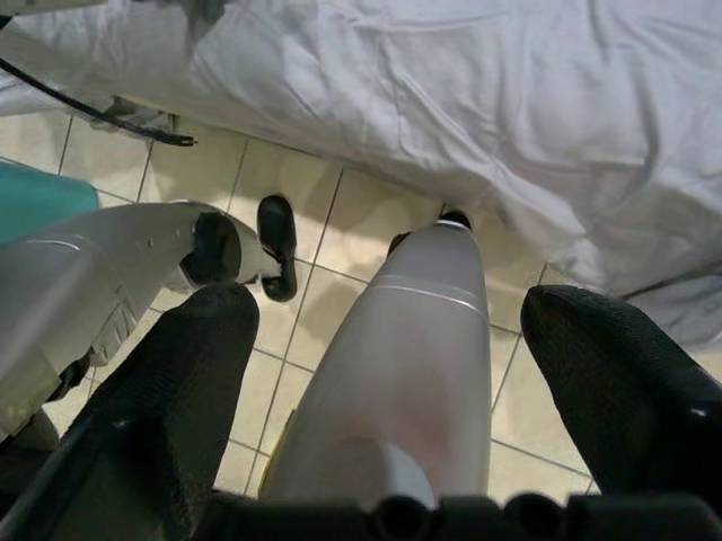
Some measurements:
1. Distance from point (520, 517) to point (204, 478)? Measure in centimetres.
5.0
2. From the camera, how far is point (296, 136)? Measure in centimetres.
43.4
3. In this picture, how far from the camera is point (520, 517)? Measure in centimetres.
5.2
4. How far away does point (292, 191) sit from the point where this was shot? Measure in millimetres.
765
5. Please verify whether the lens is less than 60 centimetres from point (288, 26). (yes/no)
Yes
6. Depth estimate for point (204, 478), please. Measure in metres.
0.074
